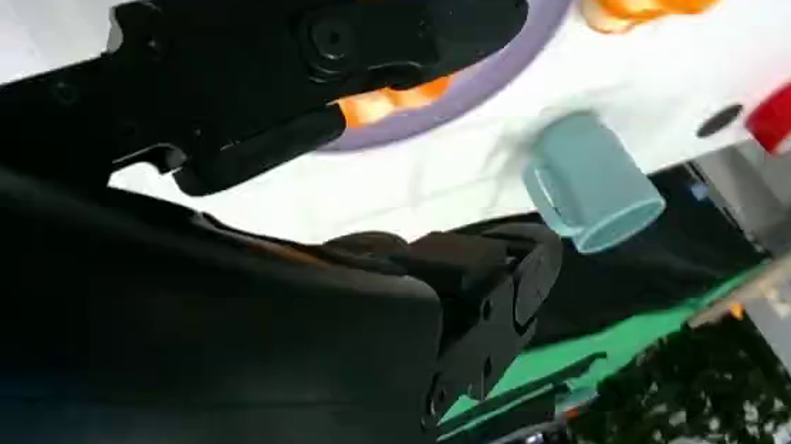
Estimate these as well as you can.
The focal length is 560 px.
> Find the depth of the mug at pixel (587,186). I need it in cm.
~43.8cm
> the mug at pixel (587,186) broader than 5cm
Yes
